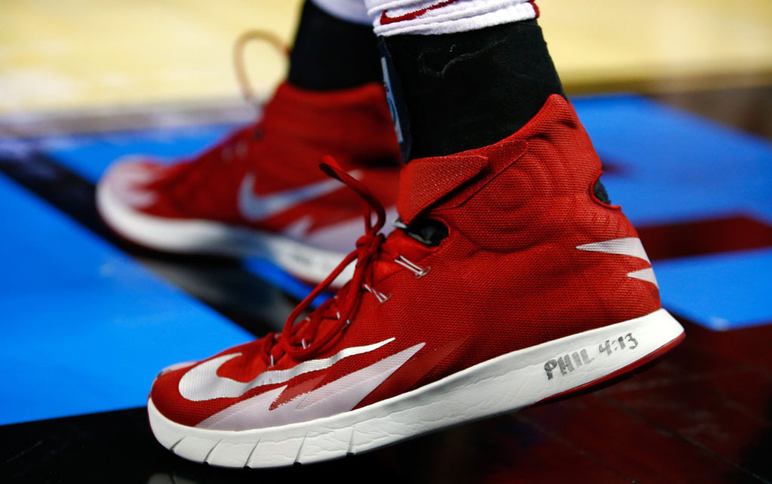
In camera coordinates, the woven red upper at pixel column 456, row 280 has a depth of 666 millimeters.
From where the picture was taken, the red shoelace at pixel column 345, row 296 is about 705 millimeters away.
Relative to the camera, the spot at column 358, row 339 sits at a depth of 677 millimeters.
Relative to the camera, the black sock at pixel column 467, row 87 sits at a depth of 662 millimeters.
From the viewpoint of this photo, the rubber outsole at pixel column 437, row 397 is 665 millimeters away.
